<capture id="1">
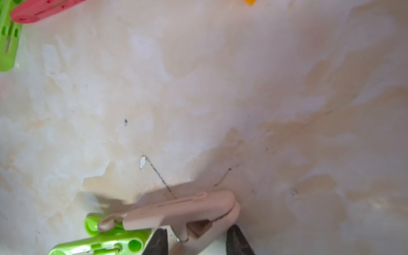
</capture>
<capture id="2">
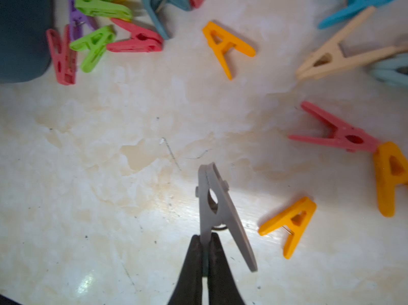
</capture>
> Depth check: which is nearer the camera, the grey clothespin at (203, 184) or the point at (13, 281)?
grey clothespin at (203, 184)
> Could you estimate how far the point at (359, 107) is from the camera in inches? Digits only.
5.1
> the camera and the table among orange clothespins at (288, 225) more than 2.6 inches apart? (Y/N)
Y
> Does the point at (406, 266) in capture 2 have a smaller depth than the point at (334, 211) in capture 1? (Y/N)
N
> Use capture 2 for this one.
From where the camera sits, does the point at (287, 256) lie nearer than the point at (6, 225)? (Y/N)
Y
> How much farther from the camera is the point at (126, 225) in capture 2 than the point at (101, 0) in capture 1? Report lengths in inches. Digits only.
3.5
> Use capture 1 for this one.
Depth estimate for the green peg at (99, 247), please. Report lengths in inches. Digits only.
4.2
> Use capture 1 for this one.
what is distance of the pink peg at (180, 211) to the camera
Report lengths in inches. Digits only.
3.7
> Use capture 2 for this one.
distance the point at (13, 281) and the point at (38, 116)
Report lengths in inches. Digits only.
8.5
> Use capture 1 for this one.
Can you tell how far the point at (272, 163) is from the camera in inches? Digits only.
3.5
